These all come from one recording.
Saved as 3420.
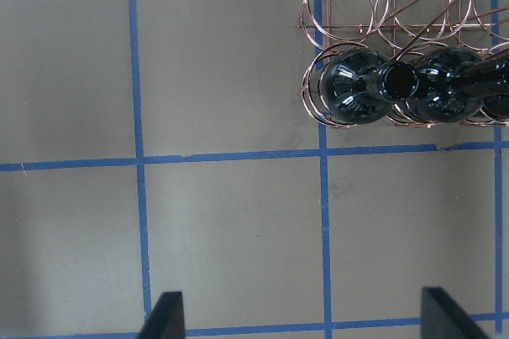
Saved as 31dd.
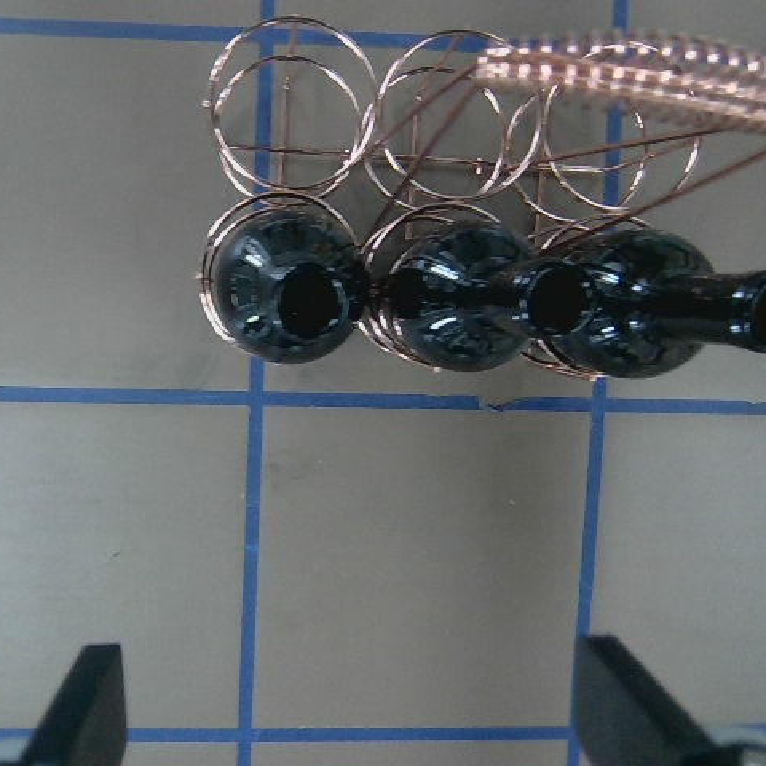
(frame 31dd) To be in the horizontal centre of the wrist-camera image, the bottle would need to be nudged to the left.
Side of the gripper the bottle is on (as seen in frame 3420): right
